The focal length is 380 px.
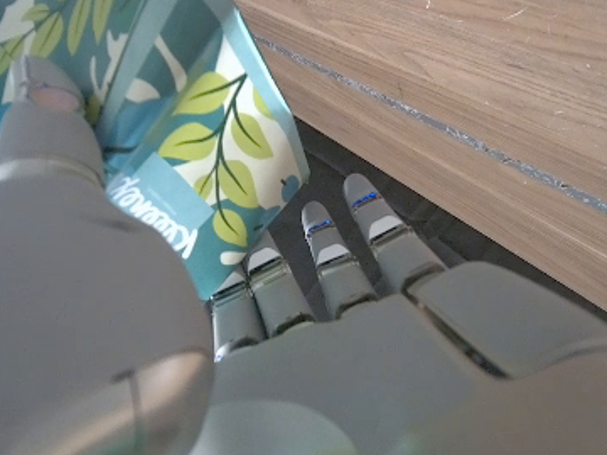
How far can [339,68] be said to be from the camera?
19.36 inches

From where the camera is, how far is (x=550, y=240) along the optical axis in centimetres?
48.0

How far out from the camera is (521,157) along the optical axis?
0.380 m

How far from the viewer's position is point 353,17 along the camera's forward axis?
0.383 metres

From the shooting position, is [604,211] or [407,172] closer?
[604,211]

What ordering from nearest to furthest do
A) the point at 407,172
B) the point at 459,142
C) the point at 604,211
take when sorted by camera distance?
the point at 604,211, the point at 459,142, the point at 407,172

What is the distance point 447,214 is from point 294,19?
16.71 inches

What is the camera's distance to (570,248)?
0.461 m

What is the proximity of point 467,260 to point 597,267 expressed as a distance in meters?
0.235

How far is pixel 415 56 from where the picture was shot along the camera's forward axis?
364 mm

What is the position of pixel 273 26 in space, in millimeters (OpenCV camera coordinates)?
(-42, -256, 526)

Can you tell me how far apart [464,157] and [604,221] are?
14.7cm

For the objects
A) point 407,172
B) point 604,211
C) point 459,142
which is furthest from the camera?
point 407,172

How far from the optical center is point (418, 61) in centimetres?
36.7

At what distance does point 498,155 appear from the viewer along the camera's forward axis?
16.00 inches

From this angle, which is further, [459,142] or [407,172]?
[407,172]

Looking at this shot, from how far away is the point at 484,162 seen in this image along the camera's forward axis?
1.430ft

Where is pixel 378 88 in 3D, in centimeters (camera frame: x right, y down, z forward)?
(9.1, -15.6, 46.8)

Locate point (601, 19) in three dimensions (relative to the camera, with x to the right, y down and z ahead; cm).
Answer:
(16.8, -10.9, 22.2)

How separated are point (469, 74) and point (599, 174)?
13.2 centimetres

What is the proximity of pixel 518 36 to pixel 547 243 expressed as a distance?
0.310 meters
